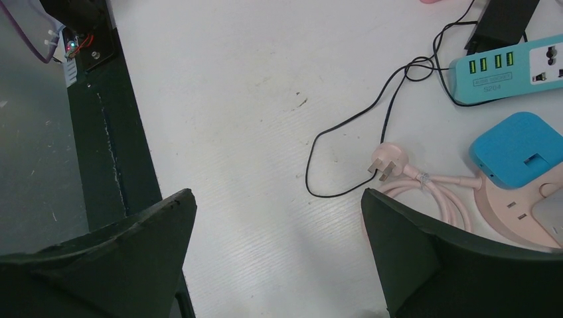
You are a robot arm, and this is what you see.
Input: Estimate the distance between the fingertips and the teal power strip. A rough figure will do.
Output: 0.28 m.
